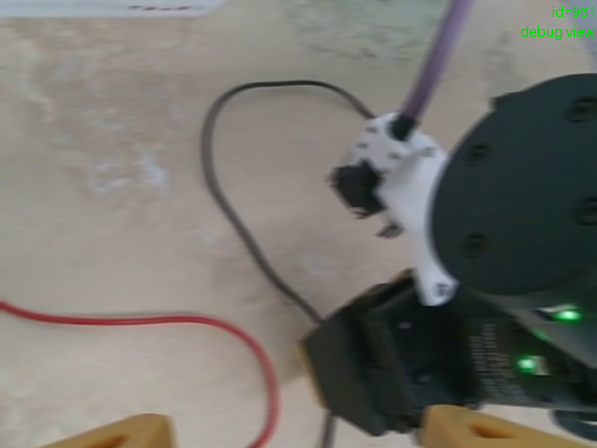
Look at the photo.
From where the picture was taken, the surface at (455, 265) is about 0.13 metres away.
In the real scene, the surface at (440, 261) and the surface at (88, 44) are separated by 0.25 metres, point to point.
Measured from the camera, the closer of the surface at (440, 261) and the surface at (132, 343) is the surface at (440, 261).
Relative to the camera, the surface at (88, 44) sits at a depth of 0.30 metres.
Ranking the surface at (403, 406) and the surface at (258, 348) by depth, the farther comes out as the surface at (258, 348).
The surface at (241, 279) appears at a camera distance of 0.30 metres.
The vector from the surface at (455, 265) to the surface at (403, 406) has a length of 0.10 metres.
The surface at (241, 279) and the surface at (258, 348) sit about 0.04 metres from each other.
